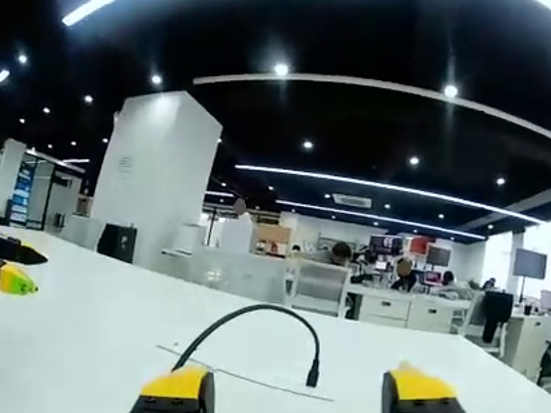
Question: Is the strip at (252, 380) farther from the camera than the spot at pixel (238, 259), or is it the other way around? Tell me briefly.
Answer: The spot at pixel (238, 259), I'd say.

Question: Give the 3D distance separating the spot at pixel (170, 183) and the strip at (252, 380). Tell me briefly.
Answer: Approximately 290 centimeters.

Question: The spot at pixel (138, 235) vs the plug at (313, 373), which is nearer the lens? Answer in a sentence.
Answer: The plug at (313, 373) sits closer.

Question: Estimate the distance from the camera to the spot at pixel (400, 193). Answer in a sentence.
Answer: The camera is 463 centimeters from the spot at pixel (400, 193).

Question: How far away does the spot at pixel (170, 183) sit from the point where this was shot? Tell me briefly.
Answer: 297 centimeters or so.

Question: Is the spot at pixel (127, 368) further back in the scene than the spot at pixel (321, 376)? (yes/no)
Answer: No

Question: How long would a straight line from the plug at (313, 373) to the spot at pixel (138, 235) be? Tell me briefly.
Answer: About 276 centimeters, straight-line.

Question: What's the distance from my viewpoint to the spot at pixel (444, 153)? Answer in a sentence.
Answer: It's about 350 centimeters away.

